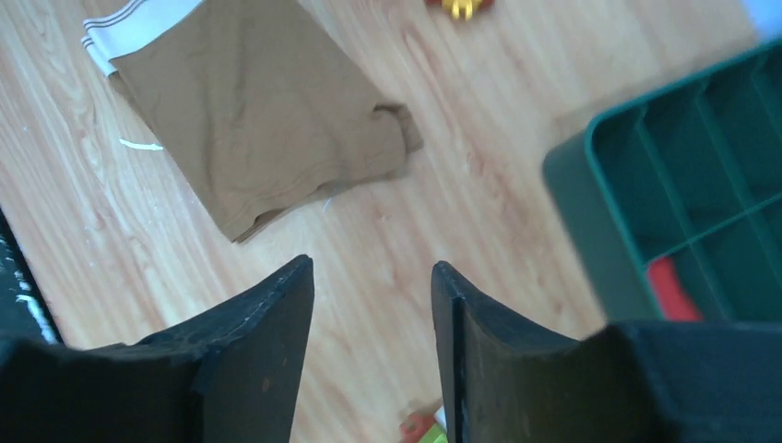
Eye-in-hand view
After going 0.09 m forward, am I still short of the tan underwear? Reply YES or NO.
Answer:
YES
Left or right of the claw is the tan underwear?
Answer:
left
